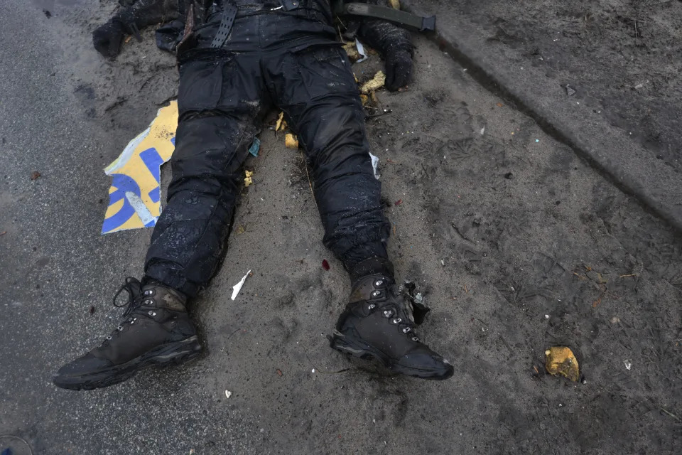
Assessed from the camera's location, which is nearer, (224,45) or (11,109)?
(224,45)

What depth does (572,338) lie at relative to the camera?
2.00 meters

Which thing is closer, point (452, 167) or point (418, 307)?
point (418, 307)

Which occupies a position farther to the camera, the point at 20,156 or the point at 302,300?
the point at 20,156

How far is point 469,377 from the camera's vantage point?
1.93 m

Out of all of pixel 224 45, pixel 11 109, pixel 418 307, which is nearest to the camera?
pixel 418 307

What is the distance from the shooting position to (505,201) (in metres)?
2.34

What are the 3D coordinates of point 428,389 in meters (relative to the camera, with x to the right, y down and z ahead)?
(0.41, 0.76, 1.91)

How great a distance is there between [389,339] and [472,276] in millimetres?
645

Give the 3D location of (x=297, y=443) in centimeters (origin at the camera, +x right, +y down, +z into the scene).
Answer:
(-20, 97, 182)

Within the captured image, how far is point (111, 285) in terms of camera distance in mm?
2209

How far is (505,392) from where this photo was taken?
1.89 metres

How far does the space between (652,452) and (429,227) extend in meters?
1.41

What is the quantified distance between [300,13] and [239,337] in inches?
72.9

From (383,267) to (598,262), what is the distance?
117cm

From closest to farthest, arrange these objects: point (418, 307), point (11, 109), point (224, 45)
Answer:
1. point (418, 307)
2. point (224, 45)
3. point (11, 109)

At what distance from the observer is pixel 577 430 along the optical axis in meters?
1.82

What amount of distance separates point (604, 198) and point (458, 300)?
1.07 metres

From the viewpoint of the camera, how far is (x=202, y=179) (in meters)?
2.12

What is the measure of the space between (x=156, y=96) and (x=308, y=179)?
1336 millimetres

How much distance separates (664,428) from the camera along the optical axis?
1.81 m

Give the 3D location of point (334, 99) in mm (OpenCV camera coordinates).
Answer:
(-38, -715, 2258)

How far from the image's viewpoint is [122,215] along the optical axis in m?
2.43
